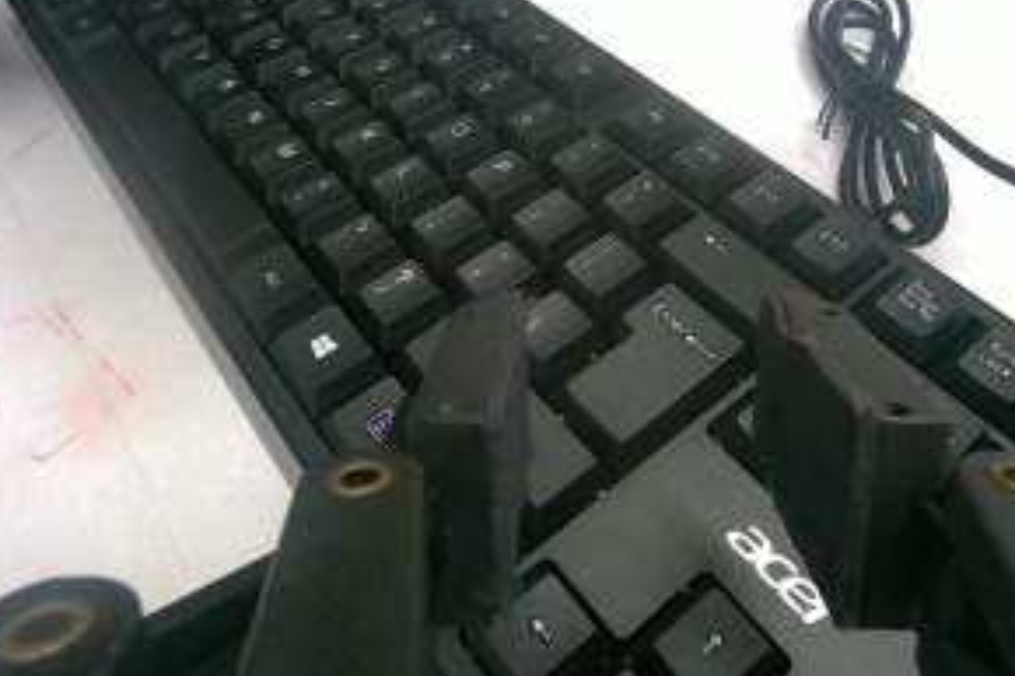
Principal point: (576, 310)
Identify the faint red square and give its position relative to the camera as x, y, z in mm, using the axes x right, y down, z forward.
Answer: (-128, 15, 177)
Measured from the camera, what are the coordinates of the white logo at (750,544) along x right, y down, z forward? Please use mm.
Answer: (30, 40, 130)
Give the Enter key's coordinates in the camera frame, in mm, with axes x right, y down, z forward.
Answer: (20, 10, 148)
